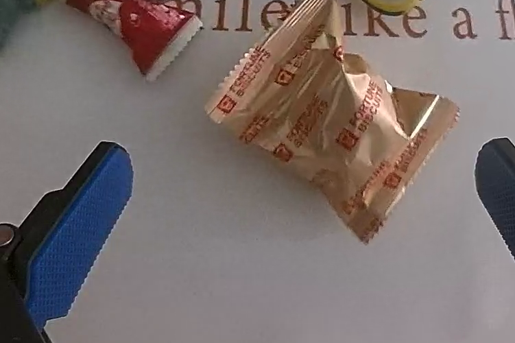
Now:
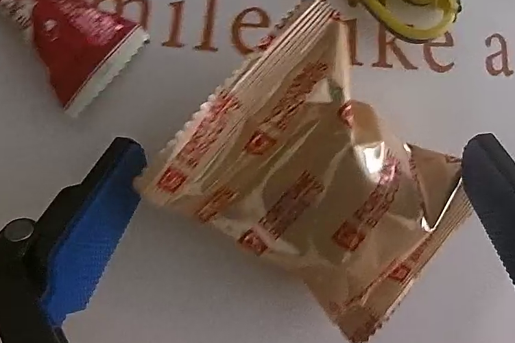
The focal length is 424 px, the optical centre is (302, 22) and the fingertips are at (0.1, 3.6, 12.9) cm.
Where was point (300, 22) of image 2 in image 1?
[307, 2]
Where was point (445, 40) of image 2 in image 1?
[419, 14]
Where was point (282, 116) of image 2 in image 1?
[297, 59]
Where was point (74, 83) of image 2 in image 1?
[151, 57]
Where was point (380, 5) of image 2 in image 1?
out of view
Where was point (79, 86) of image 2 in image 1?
[155, 59]
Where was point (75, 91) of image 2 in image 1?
[152, 63]
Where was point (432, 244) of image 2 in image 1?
[416, 158]
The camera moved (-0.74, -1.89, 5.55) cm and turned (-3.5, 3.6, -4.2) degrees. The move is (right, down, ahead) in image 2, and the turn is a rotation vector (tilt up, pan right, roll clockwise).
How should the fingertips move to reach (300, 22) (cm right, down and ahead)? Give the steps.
Match in image 1: (307, 2)
Lens distortion: small
Without the rotation = (307, 2) rotated by (3.5, -3.6, 4.2) degrees = (283, -25)
Shift in y = -25 - 22 = -47 px
Pixels from centre = -25 - 22 = -47 px
Depth = (focal length × move down - pixels from centre × move ahead) / shift = (424 × (-1.89) - (-47) × 5.55) / (-47) = (-801.36 - (-260.85)) / (-47) = -540.51 / (-47) = 11.5 cm
Right of the camera = (x - centre x) × depth / focal length = (300 - 302) × 11.5 / 424 = -0.1 cm
Down from the camera = (y - centre y) × depth / focal length = (22 - 22) × 11.5 / 424 = 0.0 cm
From the fingertips = (right, down, depth) - fingertips = (-0.1, 0.0, 11.5) - (0.1, 3.6, 12.9) = (-0.2, -3.6, -1.4) cm
If I closed now, would that point be between the fingertips? no
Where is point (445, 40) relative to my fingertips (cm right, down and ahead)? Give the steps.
Match in image 1: (419, 14)
Lens distortion: small
Without the rotation = (419, 14) rotated by (3.5, -3.6, 4.2) degrees = (392, -4)
Shift in x = 392 - 445 = -53 px
Pixels from centre = 392 - 302 = 90 px
Depth = (focal length × move right - pixels from centre × move ahead) / shift = (424 × (-0.74) - 90 × 5.55) / (-53) = (-313.76 - 499.5) / (-53) = -813.26 / (-53) = 15.3 cm
Right of the camera ≈ 5.4 cm
Down from the camera ≈ 0.7 cm
From the fingertips = (right, down, depth) - fingertips = (5.4, 0.7, 15.3) - (0.1, 3.6, 12.9) = (5.3, -2.9, 2.4) cm
If I closed now, would that point be between the fingertips? no
